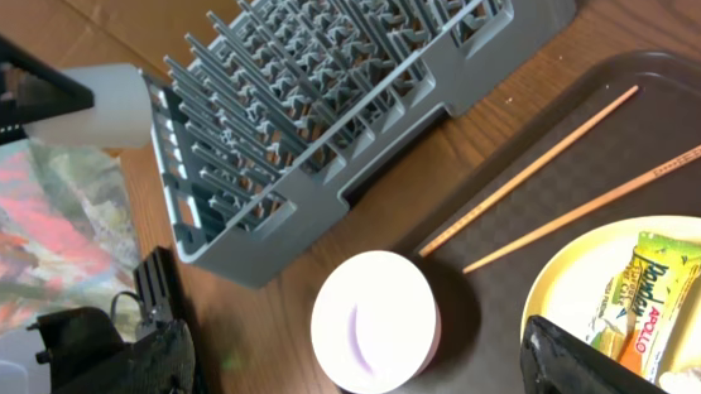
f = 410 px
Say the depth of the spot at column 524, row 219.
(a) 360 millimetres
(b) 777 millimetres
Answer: (a) 360 millimetres
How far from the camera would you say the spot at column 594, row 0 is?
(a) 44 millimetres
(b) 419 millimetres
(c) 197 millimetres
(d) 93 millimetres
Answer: (b) 419 millimetres
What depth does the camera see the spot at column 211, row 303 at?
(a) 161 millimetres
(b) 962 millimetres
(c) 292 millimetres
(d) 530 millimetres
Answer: (d) 530 millimetres
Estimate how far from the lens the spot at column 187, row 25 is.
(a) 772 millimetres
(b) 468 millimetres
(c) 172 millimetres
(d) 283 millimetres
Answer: (a) 772 millimetres
